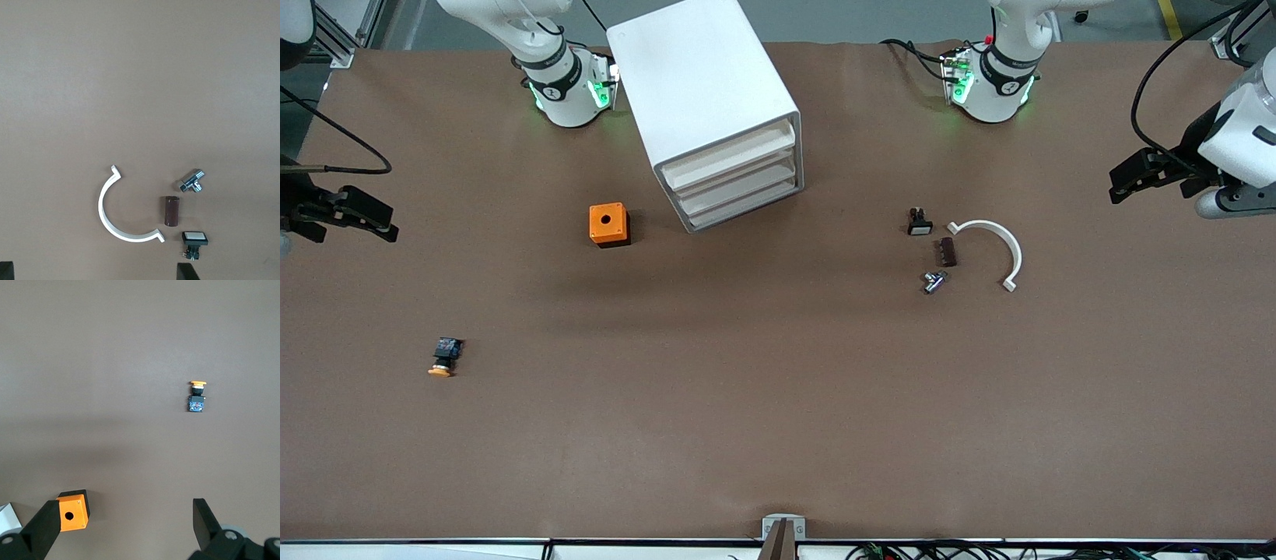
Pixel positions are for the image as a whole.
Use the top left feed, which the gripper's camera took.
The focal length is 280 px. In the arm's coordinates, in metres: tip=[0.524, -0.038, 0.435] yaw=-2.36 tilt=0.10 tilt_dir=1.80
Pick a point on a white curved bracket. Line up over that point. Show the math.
White curved bracket: pixel (105, 220)
Where the gripper would land: (118, 167)
Error right in the picture ≈ -0.029 m
Error up in the picture ≈ -0.115 m
Picture right, in the arm's axes = (cos(yaw), sin(yaw)) = (cos(-2.36), sin(-2.36)) = (-0.710, -0.704)
Picture up, in the arm's axes = (-sin(yaw), cos(yaw)) = (0.704, -0.710)
Move = error right × picture right + error up × picture up = -0.029 × (-0.710, -0.704) + (-0.115) × (0.704, -0.710) = (-0.060, 0.102) m
Goal = tip + move = (0.524, -0.038) + (-0.060, 0.102) = (0.464, 0.064) m
Distance to move = √((-0.060)² + 0.102²) = 0.118 m
Lined up before moving (within 0.02 m)? 0.118 ≥ 0.02, so no
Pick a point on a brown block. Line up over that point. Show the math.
Brown block: pixel (170, 210)
Where the gripper would land: (118, 167)
Error right in the picture ≈ 0.109 m
Error up in the picture ≈ -0.091 m
Picture right, in the arm's axes = (cos(yaw), sin(yaw)) = (cos(-2.36), sin(-2.36)) = (-0.710, -0.704)
Picture up, in the arm's axes = (-sin(yaw), cos(yaw)) = (0.704, -0.710)
Move = error right × picture right + error up × picture up = 0.109 × (-0.710, -0.704) + (-0.091) × (0.704, -0.710) = (-0.141, -0.012) m
Goal = tip + move = (0.524, -0.038) + (-0.141, -0.012) = (0.383, -0.050) m
Distance to move = √((-0.141)² + (-0.012)²) = 0.142 m
Lined up before moving (within 0.02 m)? 0.142 ≥ 0.02, so no
